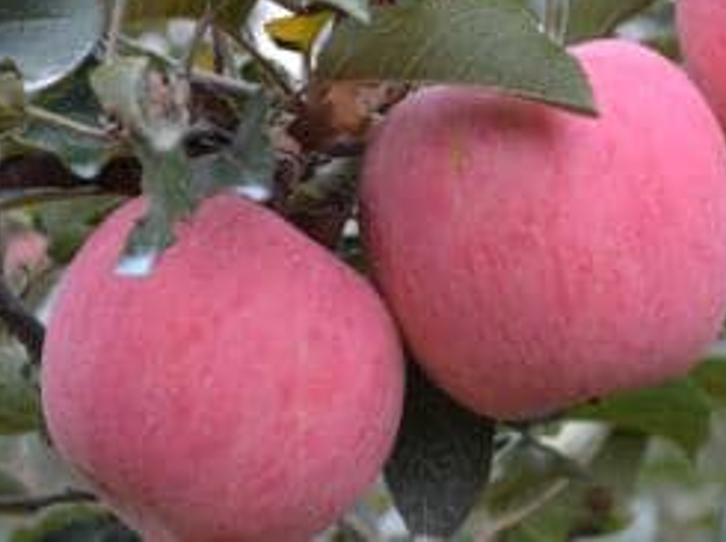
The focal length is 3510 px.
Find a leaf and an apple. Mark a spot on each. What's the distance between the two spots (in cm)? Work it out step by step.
Leaf: at (460, 51), depth: about 77.4 cm
Apple: at (555, 235), depth: about 78.0 cm
Difference across the image: about 4.6 cm
Depth difference = 78.0 - 77.4 = 0.6 cm
Distance = sqrt(difference across the image^2 + depth difference^2) = sqrt(4.6^2 + 0.6^2) = 4.6 cm
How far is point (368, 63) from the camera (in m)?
0.789
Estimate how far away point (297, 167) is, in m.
0.824
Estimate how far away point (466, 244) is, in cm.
78.3
